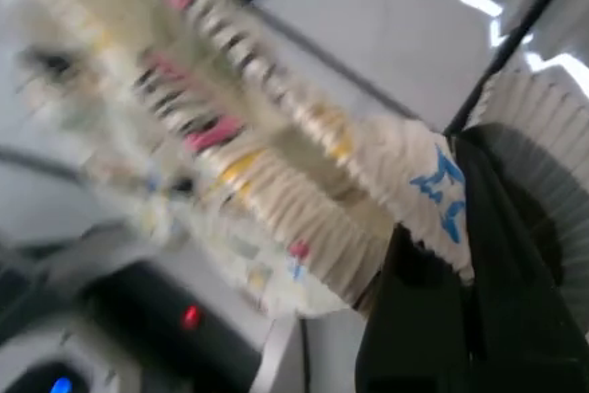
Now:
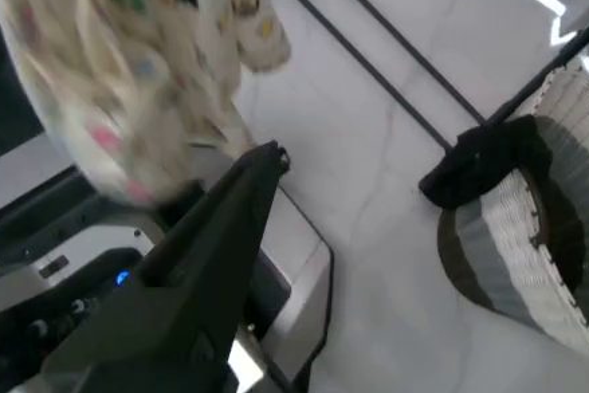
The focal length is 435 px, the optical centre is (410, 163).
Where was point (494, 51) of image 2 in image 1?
[438, 64]
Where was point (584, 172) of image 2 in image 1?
[545, 169]
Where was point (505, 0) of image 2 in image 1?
[439, 12]
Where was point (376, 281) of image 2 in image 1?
[357, 320]
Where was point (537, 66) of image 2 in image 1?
[483, 71]
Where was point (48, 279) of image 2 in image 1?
out of view
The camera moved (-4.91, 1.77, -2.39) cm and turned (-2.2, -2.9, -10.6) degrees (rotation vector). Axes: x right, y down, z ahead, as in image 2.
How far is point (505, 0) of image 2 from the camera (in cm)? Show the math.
Same point in image 1: (439, 12)
Lens distortion: small
Corrected for the turn = (439, 12) rotated by (2.2, 2.9, 10.6) degrees = (491, 2)
Shift in x = 491 - 505 = -14 px
Pixels from centre = 491 - 410 = 81 px
Depth = (focal length × move right - pixels from centre × move ahead) / shift = (435 × (-4.91) - 81 × (-2.39)) / (-14) = (-2135.85 - (-193.59)) / (-14) = -1942.26 / (-14) = 138.7 cm
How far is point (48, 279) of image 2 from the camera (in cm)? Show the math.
Same point in image 1: out of view, so can't triangulate
Depth ≈ 44.5 cm
